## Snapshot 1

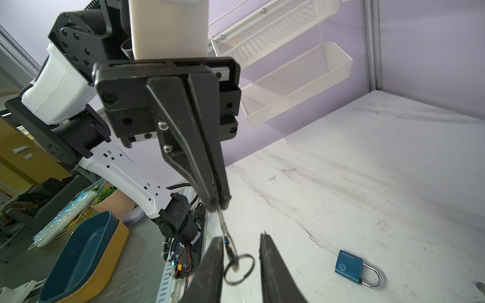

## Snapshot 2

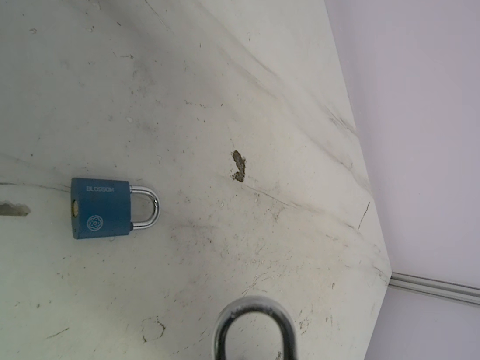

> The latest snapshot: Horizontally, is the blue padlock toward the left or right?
left
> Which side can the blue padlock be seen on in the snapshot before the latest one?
right
